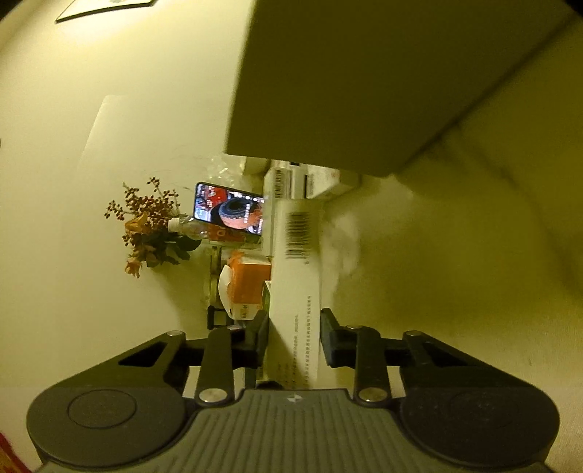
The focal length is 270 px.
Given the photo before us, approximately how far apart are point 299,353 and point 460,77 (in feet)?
0.47

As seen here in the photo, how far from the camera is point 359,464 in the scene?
0.04 m

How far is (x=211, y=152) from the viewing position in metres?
0.84

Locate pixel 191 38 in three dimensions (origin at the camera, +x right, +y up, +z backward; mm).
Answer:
(-471, 984, -891)

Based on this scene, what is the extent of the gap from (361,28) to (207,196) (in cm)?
44.1

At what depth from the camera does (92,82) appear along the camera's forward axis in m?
0.72

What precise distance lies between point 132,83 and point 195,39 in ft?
1.23

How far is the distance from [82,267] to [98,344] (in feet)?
0.79

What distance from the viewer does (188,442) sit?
41mm

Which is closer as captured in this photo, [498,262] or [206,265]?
[498,262]

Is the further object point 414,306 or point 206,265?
point 206,265

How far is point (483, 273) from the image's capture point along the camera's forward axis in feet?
0.36

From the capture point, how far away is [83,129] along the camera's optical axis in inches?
27.45

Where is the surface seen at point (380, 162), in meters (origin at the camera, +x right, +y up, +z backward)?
(0.054, 0.056, -0.158)

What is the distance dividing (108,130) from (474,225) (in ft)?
3.48

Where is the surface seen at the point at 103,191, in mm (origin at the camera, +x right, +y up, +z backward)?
(-614, 196, -704)

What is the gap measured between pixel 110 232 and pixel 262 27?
83.5 centimetres

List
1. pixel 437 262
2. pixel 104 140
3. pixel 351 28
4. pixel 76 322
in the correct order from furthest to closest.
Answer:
pixel 104 140
pixel 76 322
pixel 437 262
pixel 351 28

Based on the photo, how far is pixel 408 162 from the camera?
0.539ft

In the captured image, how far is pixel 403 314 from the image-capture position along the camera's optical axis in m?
0.17

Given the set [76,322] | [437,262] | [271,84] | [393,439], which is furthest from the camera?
[76,322]

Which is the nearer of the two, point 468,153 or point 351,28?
point 351,28

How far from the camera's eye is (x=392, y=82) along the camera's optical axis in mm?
96
